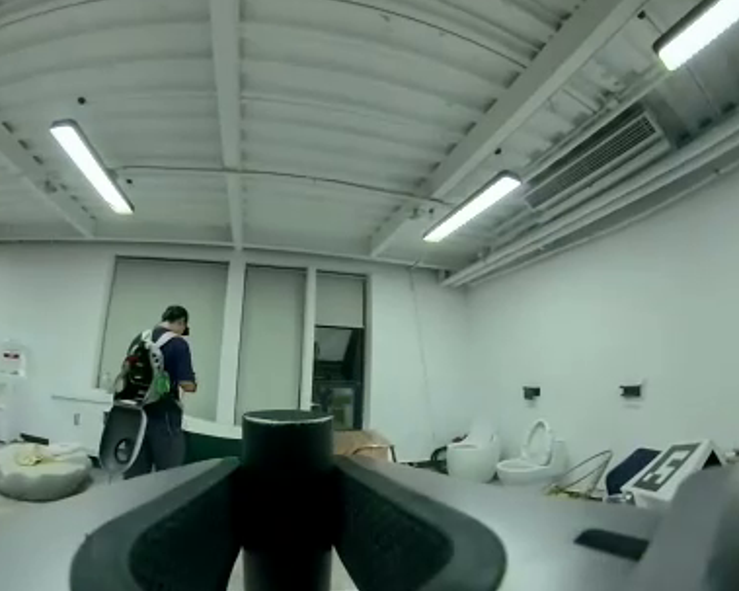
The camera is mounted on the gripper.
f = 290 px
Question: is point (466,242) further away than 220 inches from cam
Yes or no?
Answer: no

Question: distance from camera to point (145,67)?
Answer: 117.0 centimetres or so.

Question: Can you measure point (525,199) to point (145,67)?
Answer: I'd say 304.8 centimetres.

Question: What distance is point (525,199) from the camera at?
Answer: That's 260.5 centimetres.

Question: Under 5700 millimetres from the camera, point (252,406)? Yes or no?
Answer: yes

